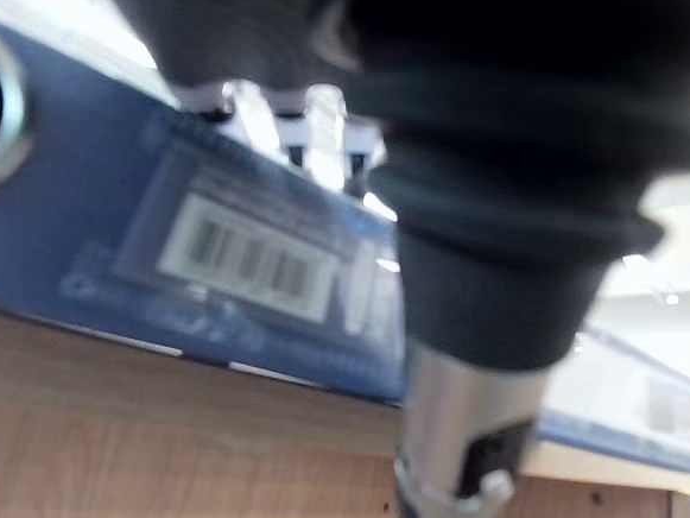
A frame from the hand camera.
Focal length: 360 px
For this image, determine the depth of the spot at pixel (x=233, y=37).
Around 0.062 m
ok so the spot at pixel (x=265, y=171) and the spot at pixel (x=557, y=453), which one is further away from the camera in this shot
The spot at pixel (x=557, y=453)
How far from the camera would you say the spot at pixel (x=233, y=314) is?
Around 0.086 m
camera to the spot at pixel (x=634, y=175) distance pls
Around 0.050 m
